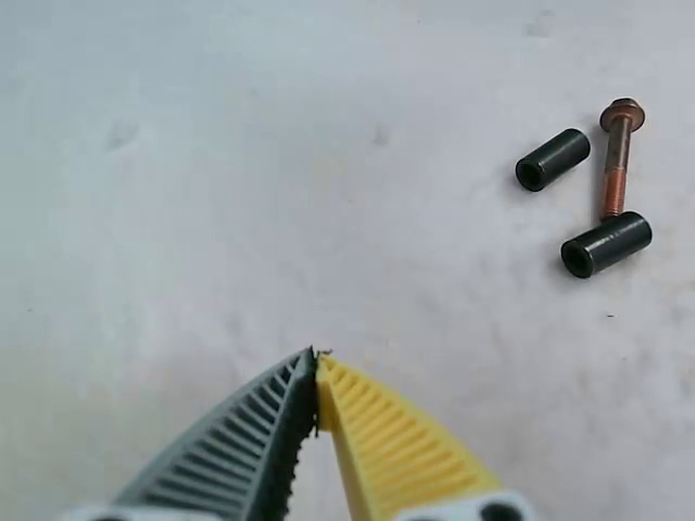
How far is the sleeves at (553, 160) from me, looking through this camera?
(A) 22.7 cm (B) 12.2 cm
A

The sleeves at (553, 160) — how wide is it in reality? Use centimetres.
1.7 cm

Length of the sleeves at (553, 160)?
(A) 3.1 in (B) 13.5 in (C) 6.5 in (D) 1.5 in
D

